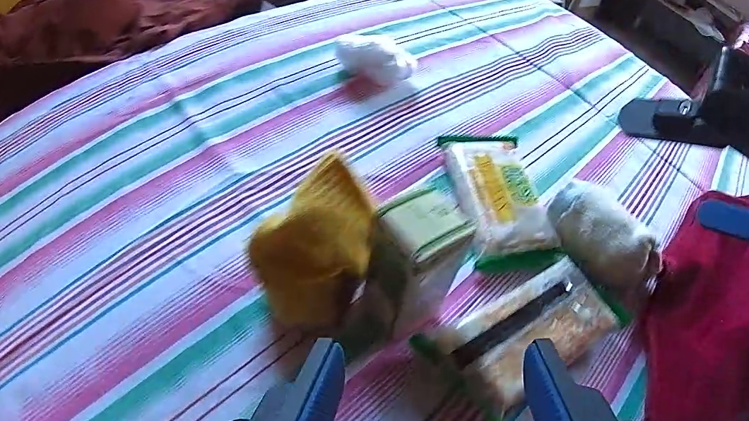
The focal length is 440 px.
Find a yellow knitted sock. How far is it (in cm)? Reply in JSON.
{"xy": [307, 253], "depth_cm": 18.4}
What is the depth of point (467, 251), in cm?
18.8
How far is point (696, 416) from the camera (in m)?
0.202
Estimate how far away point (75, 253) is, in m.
0.194
